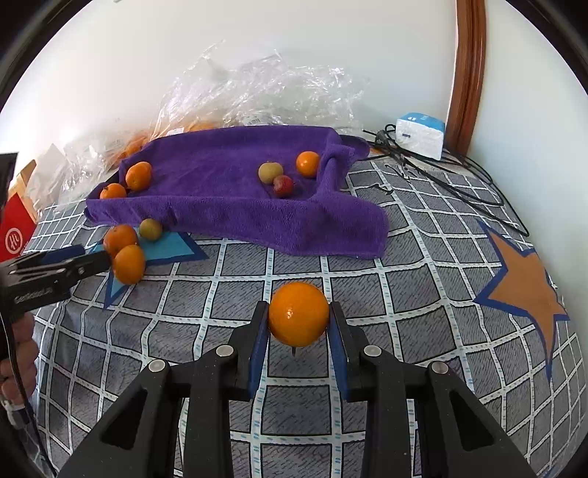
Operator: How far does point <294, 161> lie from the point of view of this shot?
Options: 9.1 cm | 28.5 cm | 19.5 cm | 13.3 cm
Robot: 28.5 cm
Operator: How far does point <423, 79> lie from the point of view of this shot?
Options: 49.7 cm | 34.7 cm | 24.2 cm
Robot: 34.7 cm
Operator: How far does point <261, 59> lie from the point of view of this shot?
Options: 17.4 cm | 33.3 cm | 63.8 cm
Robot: 33.3 cm
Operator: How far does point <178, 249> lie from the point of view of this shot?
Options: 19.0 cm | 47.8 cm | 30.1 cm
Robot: 19.0 cm
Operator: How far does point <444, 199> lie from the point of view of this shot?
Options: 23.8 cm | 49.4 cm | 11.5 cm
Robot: 23.8 cm
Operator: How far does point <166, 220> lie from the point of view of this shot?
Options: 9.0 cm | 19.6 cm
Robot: 19.6 cm
